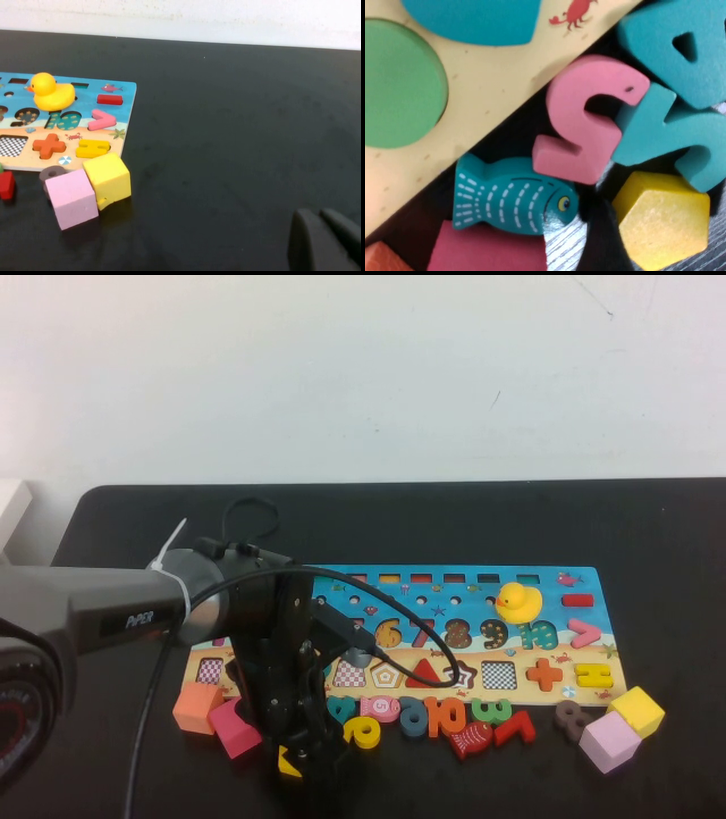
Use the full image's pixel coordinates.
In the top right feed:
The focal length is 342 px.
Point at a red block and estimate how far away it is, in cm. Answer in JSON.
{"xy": [483, 252], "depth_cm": 11.0}
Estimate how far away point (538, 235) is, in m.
0.123
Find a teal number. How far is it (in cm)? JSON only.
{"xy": [680, 84], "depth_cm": 9.7}
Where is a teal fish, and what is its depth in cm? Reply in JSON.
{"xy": [514, 200], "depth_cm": 10.6}
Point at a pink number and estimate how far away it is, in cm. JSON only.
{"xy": [588, 121], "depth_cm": 9.9}
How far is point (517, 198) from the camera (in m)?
0.106
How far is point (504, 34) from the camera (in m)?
0.087
